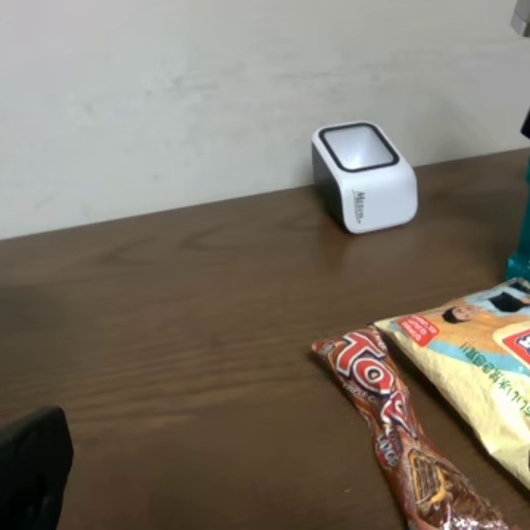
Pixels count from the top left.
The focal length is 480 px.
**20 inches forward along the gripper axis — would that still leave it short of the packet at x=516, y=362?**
No

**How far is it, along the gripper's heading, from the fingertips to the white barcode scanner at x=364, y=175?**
41.6 centimeters

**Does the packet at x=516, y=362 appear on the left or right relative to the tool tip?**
Right

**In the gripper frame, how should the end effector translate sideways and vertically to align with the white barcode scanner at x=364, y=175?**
Right: 6.8 centimeters, down: 6.2 centimeters

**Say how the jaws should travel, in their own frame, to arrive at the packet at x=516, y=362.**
Right: 13.0 centimeters, down: 10.4 centimeters, forward: 15.8 centimeters

